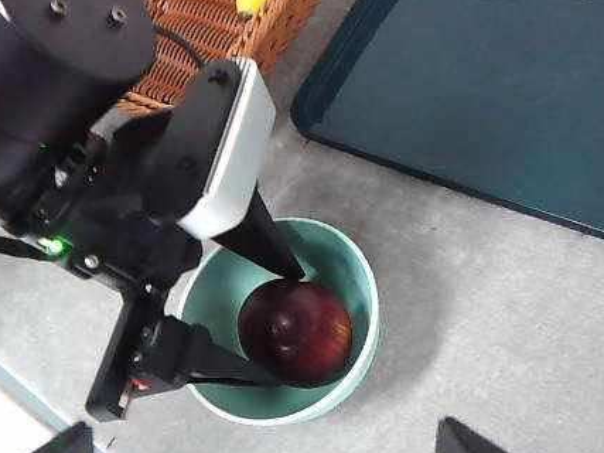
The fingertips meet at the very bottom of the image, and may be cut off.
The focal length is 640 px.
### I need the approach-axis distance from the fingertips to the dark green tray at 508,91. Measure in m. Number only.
0.312

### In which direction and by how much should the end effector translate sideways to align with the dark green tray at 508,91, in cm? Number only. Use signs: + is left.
-15.2

